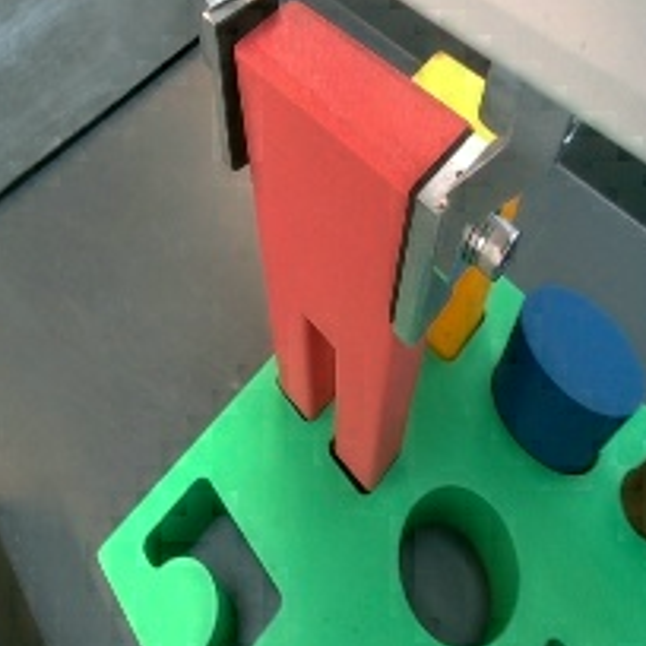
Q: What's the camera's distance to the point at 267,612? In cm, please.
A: Roughly 26.1 centimeters from the viewpoint.
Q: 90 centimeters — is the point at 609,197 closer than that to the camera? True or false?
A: True
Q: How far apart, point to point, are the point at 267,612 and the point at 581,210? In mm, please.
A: 295 millimeters or so.
